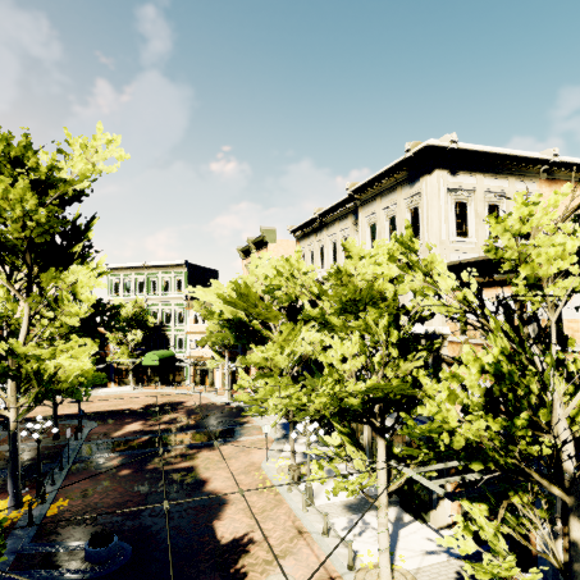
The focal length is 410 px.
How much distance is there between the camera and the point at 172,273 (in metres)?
47.8

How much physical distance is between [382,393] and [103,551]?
1060 centimetres

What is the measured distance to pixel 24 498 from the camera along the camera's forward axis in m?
18.1

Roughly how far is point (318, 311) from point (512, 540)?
9.56m

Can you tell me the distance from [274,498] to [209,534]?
12.2 ft

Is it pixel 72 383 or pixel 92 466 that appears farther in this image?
pixel 92 466

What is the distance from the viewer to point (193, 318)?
4678 cm

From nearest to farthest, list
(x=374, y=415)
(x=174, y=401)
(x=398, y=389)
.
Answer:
(x=398, y=389), (x=374, y=415), (x=174, y=401)

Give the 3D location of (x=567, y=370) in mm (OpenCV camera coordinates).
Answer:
(6139, 1796, 9076)

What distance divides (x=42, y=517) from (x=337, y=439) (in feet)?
41.5

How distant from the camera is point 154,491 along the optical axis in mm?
19061

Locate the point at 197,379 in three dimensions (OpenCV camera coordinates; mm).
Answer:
(-10528, 10297, 46398)

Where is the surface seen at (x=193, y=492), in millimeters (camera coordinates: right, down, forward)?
(-4490, 9482, 18850)

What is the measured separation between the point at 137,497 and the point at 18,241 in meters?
12.2

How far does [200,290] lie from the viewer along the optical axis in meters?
20.2

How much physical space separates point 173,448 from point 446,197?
21.0 meters

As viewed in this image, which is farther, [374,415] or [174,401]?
[174,401]

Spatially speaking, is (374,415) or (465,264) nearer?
(374,415)

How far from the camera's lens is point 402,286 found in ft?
28.1

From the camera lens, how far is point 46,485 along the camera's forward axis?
64.1ft

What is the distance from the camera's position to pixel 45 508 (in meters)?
17.1

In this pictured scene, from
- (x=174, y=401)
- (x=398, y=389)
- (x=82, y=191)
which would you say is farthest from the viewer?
(x=174, y=401)

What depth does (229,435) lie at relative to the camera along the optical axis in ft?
90.3
